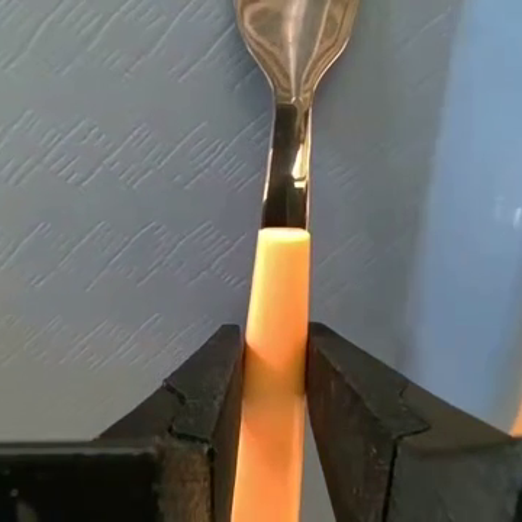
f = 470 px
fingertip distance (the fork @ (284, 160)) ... 4.1 centimetres
